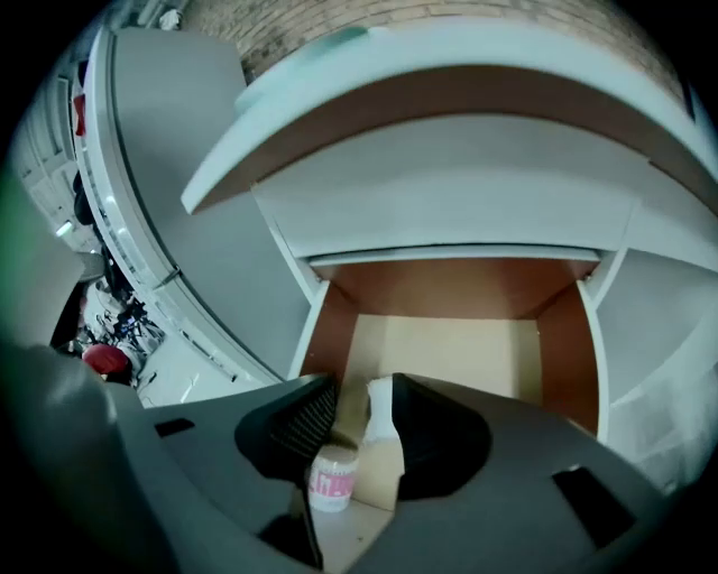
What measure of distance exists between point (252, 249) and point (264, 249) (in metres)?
0.052

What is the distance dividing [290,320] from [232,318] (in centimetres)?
27.1

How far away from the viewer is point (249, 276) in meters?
0.525

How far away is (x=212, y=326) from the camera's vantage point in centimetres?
38.9

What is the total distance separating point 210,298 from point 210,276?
0.212 feet

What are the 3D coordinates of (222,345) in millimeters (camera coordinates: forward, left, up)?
(418, 429, -179)

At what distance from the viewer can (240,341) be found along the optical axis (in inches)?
18.76

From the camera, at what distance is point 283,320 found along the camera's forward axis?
668 mm

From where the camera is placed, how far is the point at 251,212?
1.719ft

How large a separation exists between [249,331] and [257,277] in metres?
0.193

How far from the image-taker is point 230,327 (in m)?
0.444

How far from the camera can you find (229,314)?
0.445 metres

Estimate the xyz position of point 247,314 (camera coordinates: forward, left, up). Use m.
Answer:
(0.507, 0.391, -0.091)

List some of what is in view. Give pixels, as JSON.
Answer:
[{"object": "open desk drawer", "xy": [450, 346]}, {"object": "pink label", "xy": [334, 478]}]

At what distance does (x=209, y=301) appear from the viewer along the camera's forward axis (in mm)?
385
